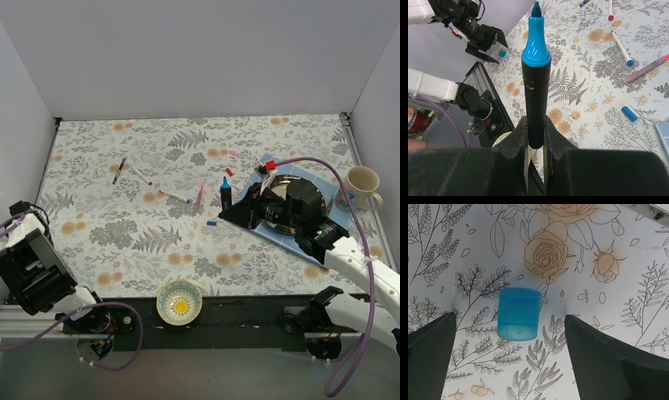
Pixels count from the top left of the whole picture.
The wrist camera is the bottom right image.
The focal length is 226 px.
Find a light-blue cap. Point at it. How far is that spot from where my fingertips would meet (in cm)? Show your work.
Where the fingertips would meet: pixel (509, 320), depth: about 14.9 cm
Light-blue cap: pixel (519, 313), depth: about 13.9 cm
Forward = object depth - fingertip depth = 13.9 - 14.9 = -1.0 cm
Right of the fingertips: about 0.6 cm
Down from the fingertips: about -0.5 cm
Distance = sqrt(forward^2 + right^2 + down^2) = sqrt((-1.0)^2 + 0.6^2 + (-0.5)^2) = 1.3 cm
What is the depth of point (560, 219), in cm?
13.0
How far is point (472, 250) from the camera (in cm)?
13.5
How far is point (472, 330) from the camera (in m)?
0.158
